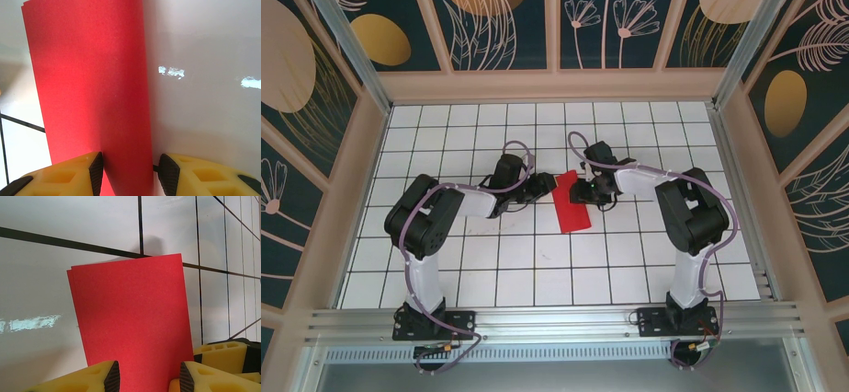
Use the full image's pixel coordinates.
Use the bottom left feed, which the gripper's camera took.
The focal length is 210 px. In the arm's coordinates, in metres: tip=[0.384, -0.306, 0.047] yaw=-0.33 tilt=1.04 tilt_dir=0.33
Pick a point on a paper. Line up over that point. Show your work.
Paper: at (132, 315)
Where the gripper would land: (97, 360)
Offset right in the picture ~ 0.022 m
Offset up in the picture ~ 0.025 m
Picture right, in the arm's axes = (cos(yaw), sin(yaw)) = (cos(-0.33), sin(-0.33)) = (0.946, -0.324)
Picture up, in the arm's axes = (-sin(yaw), cos(yaw)) = (0.324, 0.946)
Move = offset right * picture right + offset up * picture up = 0.022 * (0.946, -0.324) + 0.025 * (0.324, 0.946) = (0.029, 0.017) m
New position = tip + move = (0.384, -0.306) + (0.029, 0.017) = (0.413, -0.289) m
Distance to move = sqrt(0.029**2 + 0.017**2) = 0.034 m
Lined up before moving (within 0.02 m)? 0.034 >= 0.02, so no
